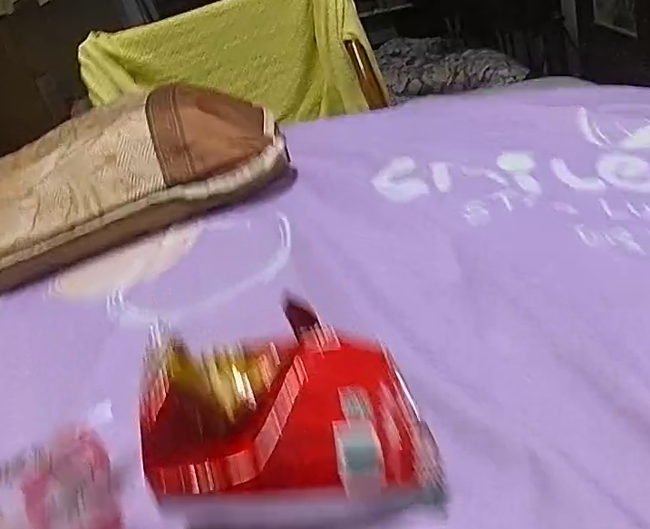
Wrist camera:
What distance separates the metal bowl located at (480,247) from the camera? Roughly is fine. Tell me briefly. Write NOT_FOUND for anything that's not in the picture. NOT_FOUND
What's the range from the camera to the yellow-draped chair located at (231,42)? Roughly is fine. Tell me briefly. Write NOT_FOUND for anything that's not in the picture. 110 cm from the camera.
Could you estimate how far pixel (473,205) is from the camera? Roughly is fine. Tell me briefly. About 40 cm from the camera.
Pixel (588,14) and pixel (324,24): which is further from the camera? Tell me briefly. Pixel (588,14) is the more distant one.
